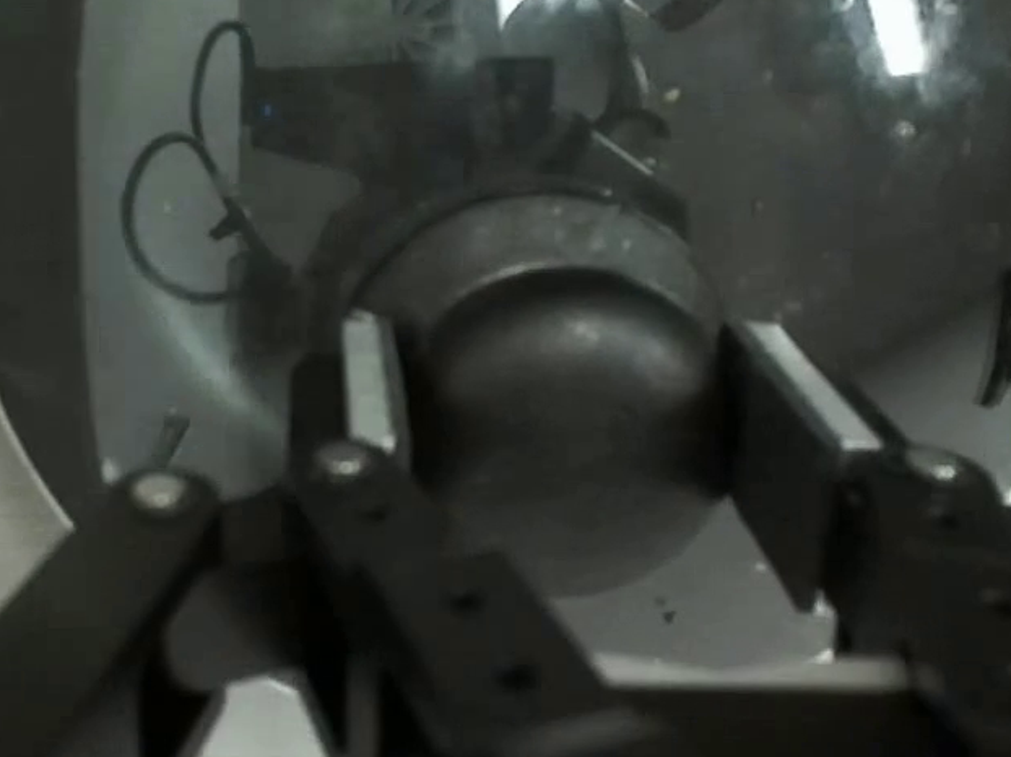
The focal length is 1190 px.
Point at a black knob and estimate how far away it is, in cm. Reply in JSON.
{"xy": [568, 377], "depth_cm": 15.5}
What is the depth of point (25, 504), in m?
0.41
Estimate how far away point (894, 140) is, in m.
0.20
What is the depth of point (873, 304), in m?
0.21
